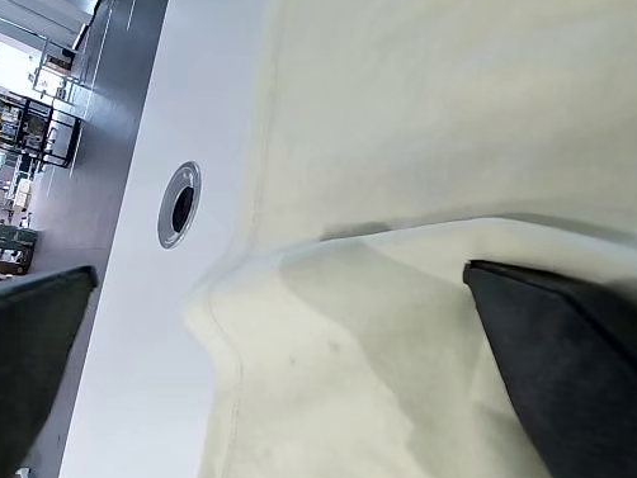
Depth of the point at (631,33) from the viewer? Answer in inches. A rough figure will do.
3 inches

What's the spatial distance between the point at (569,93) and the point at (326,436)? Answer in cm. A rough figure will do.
11 centimeters

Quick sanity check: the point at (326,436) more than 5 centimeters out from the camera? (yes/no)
yes

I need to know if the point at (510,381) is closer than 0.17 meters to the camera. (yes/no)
yes

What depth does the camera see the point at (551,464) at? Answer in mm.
65 millimeters

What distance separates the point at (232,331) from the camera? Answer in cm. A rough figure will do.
18 centimeters

